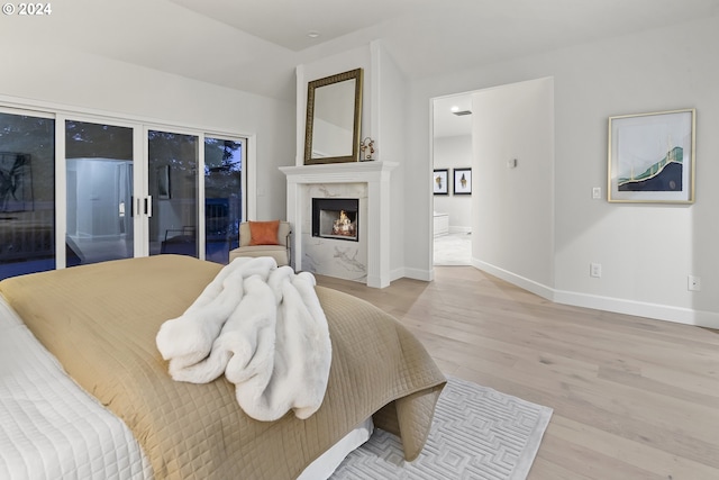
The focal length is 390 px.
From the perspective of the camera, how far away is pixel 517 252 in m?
4.72

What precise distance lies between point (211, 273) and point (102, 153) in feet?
10.2

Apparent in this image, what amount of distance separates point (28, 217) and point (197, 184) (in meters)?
1.81

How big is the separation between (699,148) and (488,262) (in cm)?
273

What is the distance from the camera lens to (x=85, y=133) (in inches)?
162

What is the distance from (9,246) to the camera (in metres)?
3.74

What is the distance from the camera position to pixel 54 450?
0.77 metres

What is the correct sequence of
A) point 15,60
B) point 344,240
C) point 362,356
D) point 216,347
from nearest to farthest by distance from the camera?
1. point 216,347
2. point 362,356
3. point 15,60
4. point 344,240

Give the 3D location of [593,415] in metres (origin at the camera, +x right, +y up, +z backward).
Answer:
(1.18, -0.88, -1.94)

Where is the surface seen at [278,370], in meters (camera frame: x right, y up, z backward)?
(-0.22, -0.36, -1.07)

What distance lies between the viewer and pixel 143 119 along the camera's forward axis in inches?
173

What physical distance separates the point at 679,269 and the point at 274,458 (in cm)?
376

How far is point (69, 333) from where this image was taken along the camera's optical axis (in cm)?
125

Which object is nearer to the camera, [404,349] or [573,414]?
[404,349]

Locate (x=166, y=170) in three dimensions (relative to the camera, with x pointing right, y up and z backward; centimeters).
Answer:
(-240, 87, -480)

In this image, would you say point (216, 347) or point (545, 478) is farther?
point (545, 478)

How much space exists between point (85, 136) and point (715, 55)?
231 inches

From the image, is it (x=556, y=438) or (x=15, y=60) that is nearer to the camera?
(x=556, y=438)

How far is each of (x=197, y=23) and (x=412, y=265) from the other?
3.68 meters

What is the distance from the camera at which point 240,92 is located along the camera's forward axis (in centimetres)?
538

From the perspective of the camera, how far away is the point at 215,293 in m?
1.44

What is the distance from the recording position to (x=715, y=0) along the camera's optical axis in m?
2.97

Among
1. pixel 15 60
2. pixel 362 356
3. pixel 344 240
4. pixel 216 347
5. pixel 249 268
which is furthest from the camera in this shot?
pixel 344 240
